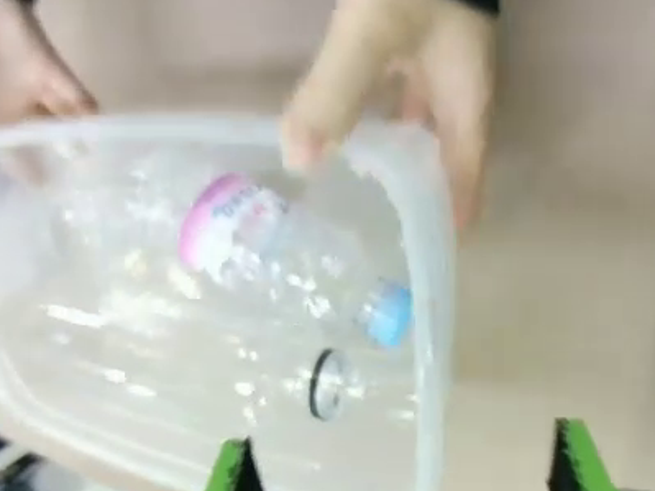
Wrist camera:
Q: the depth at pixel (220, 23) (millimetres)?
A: Its depth is about 443 mm.
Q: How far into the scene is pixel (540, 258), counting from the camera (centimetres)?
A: Around 38.5 cm.
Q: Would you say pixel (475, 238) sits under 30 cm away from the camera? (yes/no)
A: No.
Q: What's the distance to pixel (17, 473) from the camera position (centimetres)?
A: Looks like 228.6 cm.
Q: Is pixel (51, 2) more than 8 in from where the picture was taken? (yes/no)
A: Yes.
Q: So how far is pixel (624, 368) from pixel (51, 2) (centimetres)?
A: About 60.2 cm, straight-line.
